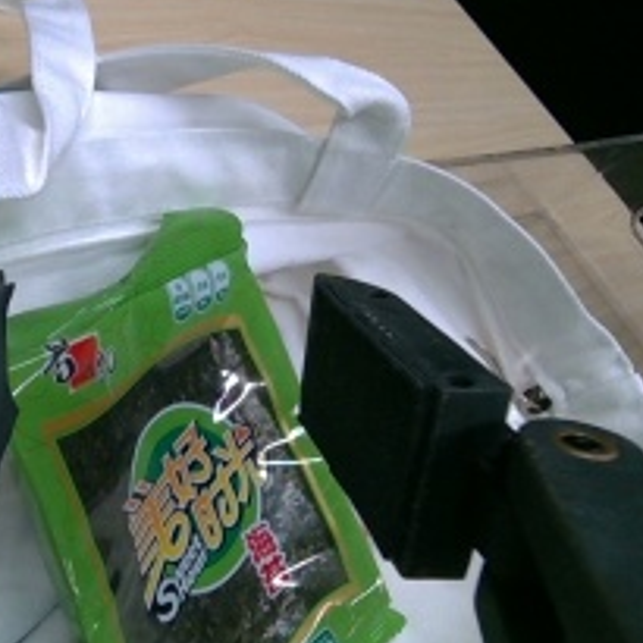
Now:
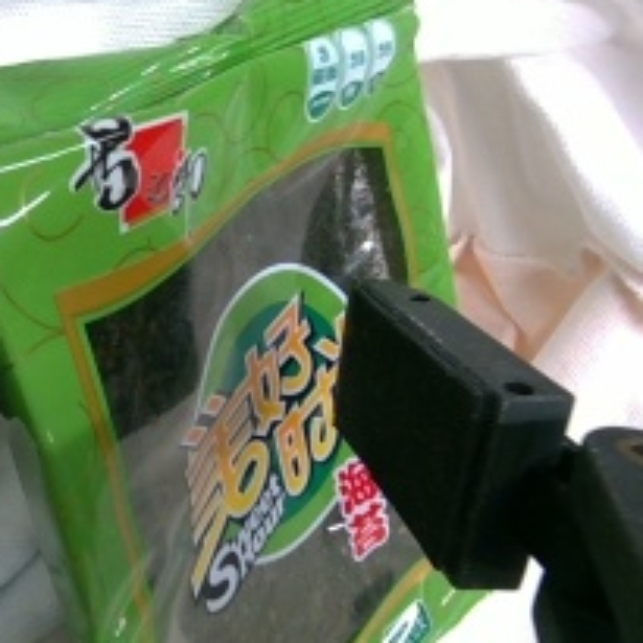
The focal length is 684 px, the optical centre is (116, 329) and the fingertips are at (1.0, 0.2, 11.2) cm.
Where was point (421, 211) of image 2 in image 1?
[276, 364]
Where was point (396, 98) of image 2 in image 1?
[243, 299]
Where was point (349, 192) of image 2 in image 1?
[223, 356]
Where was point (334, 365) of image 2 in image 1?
[227, 464]
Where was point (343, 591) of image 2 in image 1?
[264, 619]
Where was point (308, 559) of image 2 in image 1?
[232, 594]
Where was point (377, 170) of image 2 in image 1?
[239, 342]
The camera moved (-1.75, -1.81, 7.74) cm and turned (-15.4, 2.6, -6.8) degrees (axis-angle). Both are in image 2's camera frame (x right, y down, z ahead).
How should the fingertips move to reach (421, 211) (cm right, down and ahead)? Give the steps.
In image 1: (276, 364)
Lens distortion: small
Without the rotation = (276, 364) rotated by (15.4, -2.6, 6.8) degrees = (252, 196)
Parallax in x = 252 − 421 = -169 px
Pixels from centre = 252 − 116 = 136 px
Depth = (focal length × move right − pixels from centre × move ahead) ÷ parallax = (684 × (-1.75) − 136 × 7.74) ÷ (-169) = (-1197 − 1052.64) ÷ (-169) = -2249.64 ÷ (-169) = 13.3 cm
Right of the camera = (x − centre x) × depth ÷ focal length = (421 − 116) × 13.3 ÷ 684 = 5.9 cm
Down from the camera = (y − centre y) × depth ÷ focal length = (211 − 329) × 13.3 ÷ 684 = -2.3 cm
Offset = (right, down, depth) − fingertips = (5.9, -2.3, 13.3) − (1.0, 0.2, 11.2) = (4.9, -2.5, 2.1) cm
Between the fingers? no
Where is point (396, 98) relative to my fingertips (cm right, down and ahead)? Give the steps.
In image 1: (243, 299)
Lens distortion: small
Without the rotation = (243, 299) rotated by (15.4, -2.6, 6.8) degrees = (230, 124)
Parallax in x = 230 − 396 = -166 px
Pixels from centre = 230 − 116 = 114 px
Depth = (focal length × move right − pixels from centre × move ahead) ÷ parallax = (684 × (-1.75) − 114 × 7.74) ÷ (-166) = (-1197 − 882.36) ÷ (-166) = -2079.36 ÷ (-166) = 12.5 cm
Right of the camera = (x − centre x) × depth ÷ focal length = (396 − 116) × 12.5 ÷ 684 = 5.1 cm
Down from the camera = (y − centre y) × depth ÷ focal length = (98 − 329) × 12.5 ÷ 684 = -4.2 cm
Offset = (right, down, depth) − fingertips = (5.1, -4.2, 12.5) − (1.0, 0.2, 11.2) = (4.1, -4.4, 1.3) cm
Between the fingers? no
